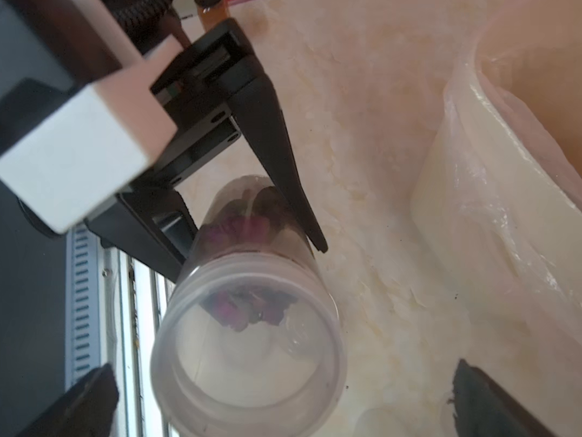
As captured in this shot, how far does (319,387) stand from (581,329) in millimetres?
199

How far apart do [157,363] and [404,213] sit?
422 millimetres

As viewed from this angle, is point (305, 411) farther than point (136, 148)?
Yes

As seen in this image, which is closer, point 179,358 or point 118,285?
point 179,358

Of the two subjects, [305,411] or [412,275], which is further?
[412,275]

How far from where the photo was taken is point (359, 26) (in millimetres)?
566

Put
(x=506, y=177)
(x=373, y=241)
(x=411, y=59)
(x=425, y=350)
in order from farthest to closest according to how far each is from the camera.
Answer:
(x=411, y=59) → (x=373, y=241) → (x=425, y=350) → (x=506, y=177)

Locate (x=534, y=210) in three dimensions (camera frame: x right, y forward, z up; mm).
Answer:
(144, 219, 5)

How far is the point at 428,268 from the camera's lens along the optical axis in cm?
45.7

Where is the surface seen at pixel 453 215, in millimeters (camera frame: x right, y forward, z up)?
(110, 250, 4)

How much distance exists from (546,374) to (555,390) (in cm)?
1.5

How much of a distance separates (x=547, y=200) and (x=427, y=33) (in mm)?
437

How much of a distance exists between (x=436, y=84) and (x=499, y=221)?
354 mm

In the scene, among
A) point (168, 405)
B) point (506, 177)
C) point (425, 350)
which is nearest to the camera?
point (168, 405)

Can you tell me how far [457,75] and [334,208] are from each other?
0.265m

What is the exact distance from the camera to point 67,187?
8.1cm

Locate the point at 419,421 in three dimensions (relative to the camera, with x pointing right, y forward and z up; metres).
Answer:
(0.137, 0.414, -0.199)

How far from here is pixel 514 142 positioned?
0.211 metres

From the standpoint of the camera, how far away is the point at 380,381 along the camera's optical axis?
42.8 centimetres

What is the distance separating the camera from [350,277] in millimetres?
461

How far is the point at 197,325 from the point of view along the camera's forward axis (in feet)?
0.345

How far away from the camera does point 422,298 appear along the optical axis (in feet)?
1.470

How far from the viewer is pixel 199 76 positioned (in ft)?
0.499
